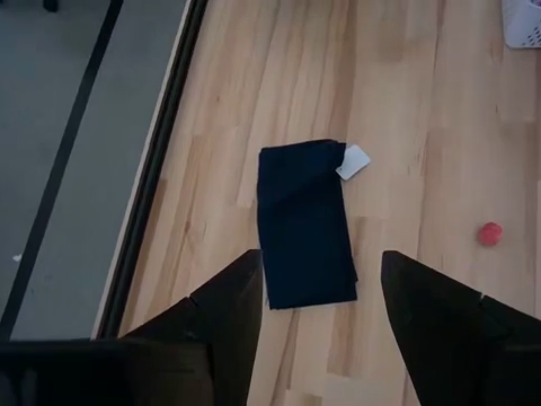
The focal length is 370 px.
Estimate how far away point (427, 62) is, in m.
0.534
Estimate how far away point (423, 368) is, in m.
0.082
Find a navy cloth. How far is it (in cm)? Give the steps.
Location: (311, 276)
Edge pixels: (297, 144), (311, 305)
Span in the image = √((311 − 297)² + (305 − 144)²) = 162 px
True span ≈ 21.7 cm
Distance = focal length × true span ÷ span in the image = 370 × 21.7 ÷ 162 = 49.6 cm
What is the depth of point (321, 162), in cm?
47.8
